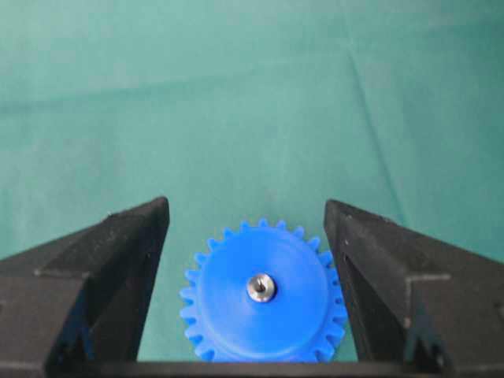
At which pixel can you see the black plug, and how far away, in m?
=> no black plug in this image
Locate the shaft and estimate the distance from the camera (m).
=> (261, 287), 0.22 metres
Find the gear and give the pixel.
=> (235, 311)
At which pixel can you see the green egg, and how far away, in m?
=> no green egg in view
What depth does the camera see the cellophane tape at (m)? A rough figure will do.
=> not in this picture
